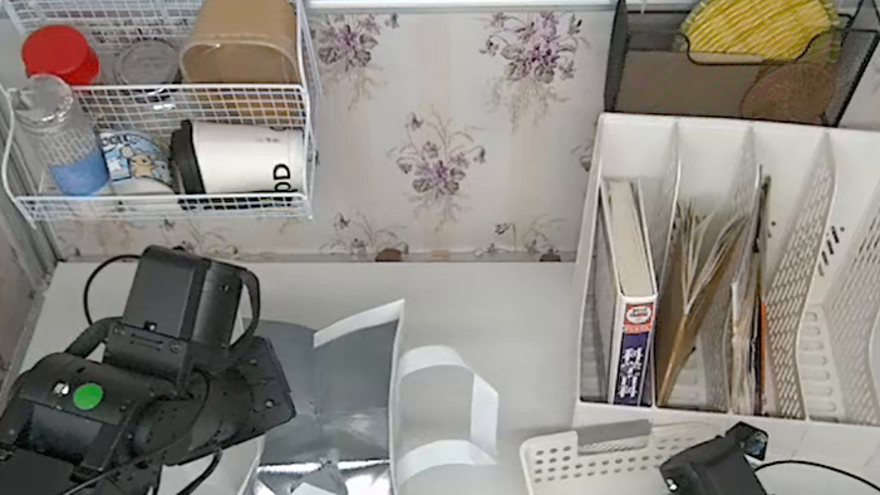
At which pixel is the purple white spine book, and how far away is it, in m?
(628, 234), 0.908 m
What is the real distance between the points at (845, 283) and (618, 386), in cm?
35.8
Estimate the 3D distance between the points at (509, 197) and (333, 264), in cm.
25.7
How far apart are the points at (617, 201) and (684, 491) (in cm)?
35.2
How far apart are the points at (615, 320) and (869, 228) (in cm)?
37.3
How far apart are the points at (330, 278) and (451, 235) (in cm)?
17.4
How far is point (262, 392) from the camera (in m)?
0.651
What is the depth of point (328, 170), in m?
1.167
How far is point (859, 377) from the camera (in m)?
1.031
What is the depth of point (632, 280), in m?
0.864
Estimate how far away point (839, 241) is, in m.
1.089
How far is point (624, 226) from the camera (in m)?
0.909
